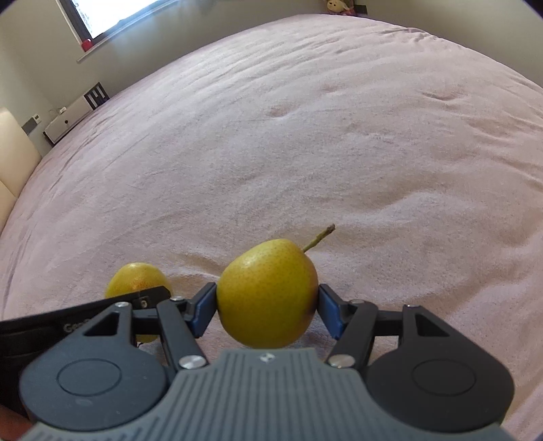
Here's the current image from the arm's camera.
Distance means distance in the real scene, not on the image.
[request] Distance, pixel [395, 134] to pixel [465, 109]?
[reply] 155 mm
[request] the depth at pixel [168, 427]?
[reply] 34 mm
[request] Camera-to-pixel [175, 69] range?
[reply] 901 mm
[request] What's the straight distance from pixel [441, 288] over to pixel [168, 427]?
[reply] 198 mm
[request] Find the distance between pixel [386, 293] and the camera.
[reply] 175 mm
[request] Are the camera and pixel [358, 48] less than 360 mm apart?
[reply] no
